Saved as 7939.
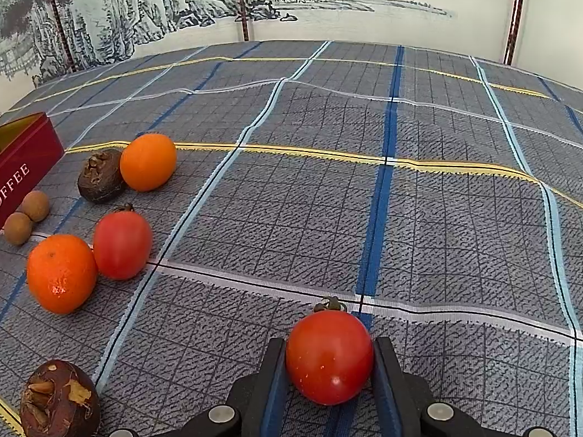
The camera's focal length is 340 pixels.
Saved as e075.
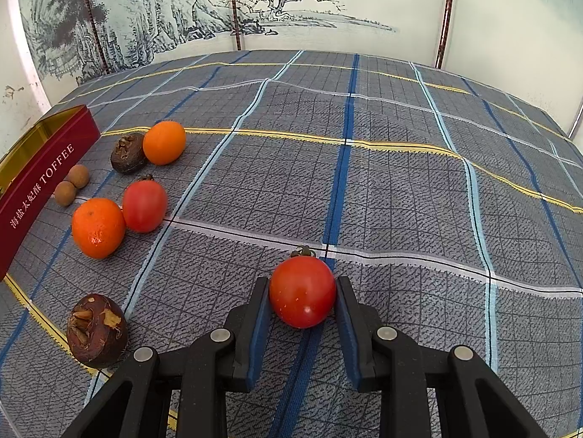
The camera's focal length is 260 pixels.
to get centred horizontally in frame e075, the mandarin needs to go right.
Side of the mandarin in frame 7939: left.
